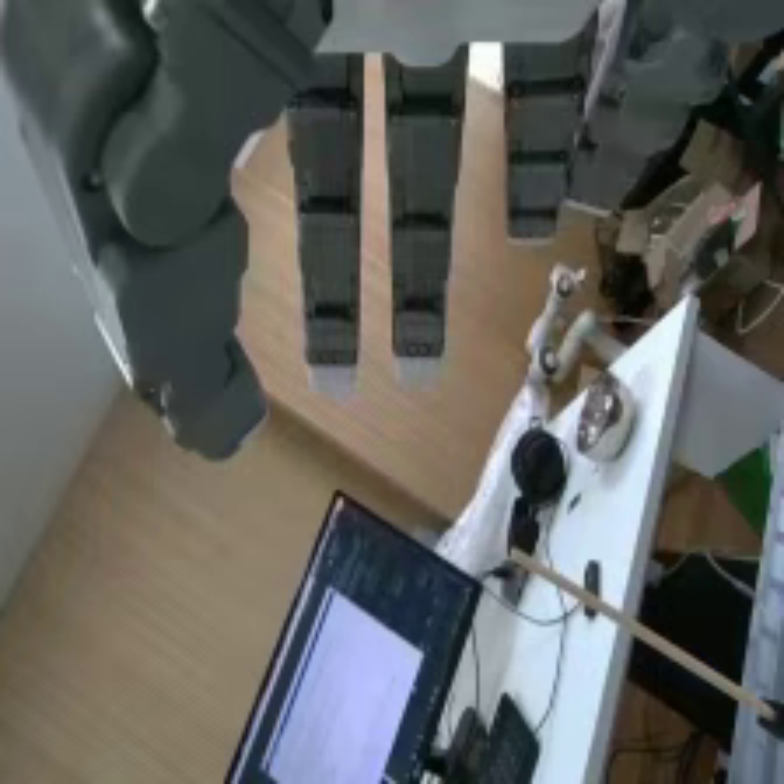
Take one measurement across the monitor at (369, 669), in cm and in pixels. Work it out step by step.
Actual size ≈ 32.7 cm
Opposite edges: (280, 636), (444, 698)
Size in pixels = √((444 - 280)² + (698 - 636)²) = 175 px
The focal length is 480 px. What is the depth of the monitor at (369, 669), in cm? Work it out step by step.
Depth = focal length × actual size / size in pixels = 480 × 32.7 / 175 = 89.7 cm
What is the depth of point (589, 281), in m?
3.045
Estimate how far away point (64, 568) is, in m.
2.494
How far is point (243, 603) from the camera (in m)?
2.513
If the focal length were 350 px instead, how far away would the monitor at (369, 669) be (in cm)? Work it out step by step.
Depth = focal length × actual size / size in pixels = 350 × 32.7 / 175 = 65.4 cm
